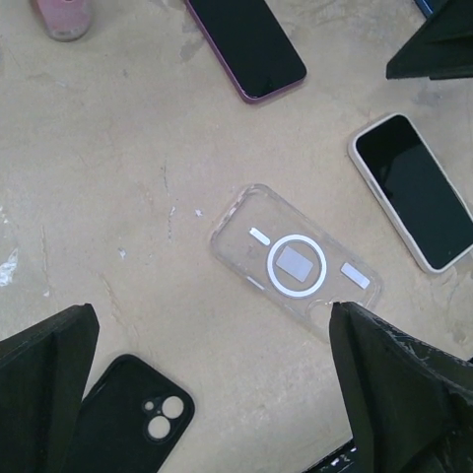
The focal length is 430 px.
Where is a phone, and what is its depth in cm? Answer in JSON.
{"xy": [391, 155], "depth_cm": 39.8}
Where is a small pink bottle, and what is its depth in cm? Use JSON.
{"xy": [69, 29], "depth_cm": 33.9}
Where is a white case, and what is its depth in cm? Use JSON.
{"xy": [414, 248], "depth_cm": 39.2}
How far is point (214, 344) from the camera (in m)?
0.344
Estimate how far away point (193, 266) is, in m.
0.350
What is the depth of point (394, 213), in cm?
39.0
